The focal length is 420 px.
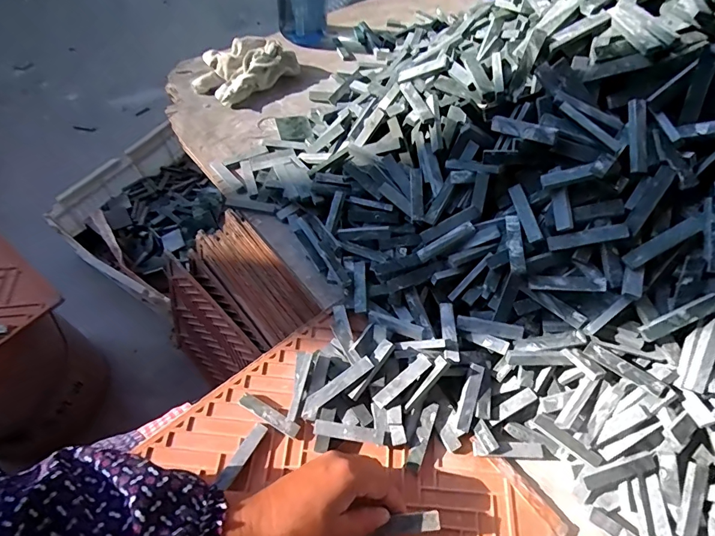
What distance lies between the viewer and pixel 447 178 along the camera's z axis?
0.428 meters

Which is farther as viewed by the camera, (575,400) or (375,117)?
(375,117)

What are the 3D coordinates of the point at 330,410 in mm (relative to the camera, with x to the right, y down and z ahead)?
(-25, 134, 388)

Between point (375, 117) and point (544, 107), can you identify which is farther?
point (375, 117)

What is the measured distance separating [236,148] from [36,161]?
2.050ft

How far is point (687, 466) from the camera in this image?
0.360m

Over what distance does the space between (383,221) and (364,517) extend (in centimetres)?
28.7

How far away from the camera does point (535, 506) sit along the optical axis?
36.9 cm

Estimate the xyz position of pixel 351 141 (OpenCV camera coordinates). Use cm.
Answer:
(-0.7, -15.0, 49.3)

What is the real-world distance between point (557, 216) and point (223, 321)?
0.496 m

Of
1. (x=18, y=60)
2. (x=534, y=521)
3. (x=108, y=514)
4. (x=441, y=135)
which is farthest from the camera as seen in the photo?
(x=18, y=60)

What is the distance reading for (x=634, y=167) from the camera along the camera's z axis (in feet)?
1.151

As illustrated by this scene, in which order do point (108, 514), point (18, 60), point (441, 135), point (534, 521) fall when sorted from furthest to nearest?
point (18, 60) → point (441, 135) → point (534, 521) → point (108, 514)

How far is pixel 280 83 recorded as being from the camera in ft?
1.915

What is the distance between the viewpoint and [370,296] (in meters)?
0.454

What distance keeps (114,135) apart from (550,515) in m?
1.006

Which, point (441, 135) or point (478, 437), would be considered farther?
point (441, 135)

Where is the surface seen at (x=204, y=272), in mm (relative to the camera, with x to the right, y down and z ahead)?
(-246, 7, 670)

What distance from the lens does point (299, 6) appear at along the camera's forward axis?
0.598 metres

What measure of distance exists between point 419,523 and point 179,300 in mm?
557

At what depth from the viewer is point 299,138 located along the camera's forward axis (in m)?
0.549

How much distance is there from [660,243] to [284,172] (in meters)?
0.392

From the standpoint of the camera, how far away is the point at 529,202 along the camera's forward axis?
15.67 inches
